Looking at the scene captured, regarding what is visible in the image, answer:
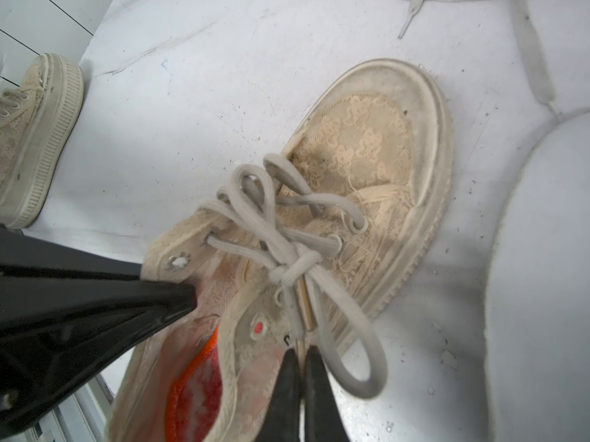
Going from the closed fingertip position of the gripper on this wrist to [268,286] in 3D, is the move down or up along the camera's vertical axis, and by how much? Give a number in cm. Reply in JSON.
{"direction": "up", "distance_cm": 2.3}

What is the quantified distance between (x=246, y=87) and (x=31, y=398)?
0.804 ft

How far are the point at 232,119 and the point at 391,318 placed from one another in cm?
21.2

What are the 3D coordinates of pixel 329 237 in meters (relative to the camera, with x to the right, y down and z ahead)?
(0.019, 0.008, 0.132)

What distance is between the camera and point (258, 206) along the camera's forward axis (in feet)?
0.351

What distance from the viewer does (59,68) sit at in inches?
15.18

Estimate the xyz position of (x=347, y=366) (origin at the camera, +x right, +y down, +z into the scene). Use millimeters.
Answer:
(32, 83, 150)

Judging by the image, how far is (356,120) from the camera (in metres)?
0.143

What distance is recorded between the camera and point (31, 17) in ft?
1.368

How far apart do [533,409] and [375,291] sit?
0.241ft

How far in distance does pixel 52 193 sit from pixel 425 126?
48.0cm

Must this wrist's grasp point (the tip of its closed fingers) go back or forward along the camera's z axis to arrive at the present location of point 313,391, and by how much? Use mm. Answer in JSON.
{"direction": "back", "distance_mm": 25}

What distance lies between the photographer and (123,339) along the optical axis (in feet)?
0.356

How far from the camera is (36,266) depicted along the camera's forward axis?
89 millimetres

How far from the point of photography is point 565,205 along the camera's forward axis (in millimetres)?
113

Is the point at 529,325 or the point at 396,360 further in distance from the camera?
the point at 396,360

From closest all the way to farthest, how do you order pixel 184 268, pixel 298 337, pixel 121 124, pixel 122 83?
1. pixel 298 337
2. pixel 184 268
3. pixel 121 124
4. pixel 122 83

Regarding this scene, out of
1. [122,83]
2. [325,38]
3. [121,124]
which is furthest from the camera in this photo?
[122,83]

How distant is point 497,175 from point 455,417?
123 mm

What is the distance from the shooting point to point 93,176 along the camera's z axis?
0.331m

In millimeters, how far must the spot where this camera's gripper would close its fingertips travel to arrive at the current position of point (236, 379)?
32

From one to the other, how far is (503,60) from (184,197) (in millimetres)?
267

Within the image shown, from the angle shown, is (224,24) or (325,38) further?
(224,24)

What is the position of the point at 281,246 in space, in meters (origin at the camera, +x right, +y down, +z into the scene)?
(-0.005, 0.009, 0.095)

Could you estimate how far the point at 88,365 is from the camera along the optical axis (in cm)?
10.5

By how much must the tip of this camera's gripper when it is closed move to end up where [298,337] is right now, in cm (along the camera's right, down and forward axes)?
(-0.2, -1.0, -0.3)

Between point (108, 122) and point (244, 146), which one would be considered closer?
point (244, 146)
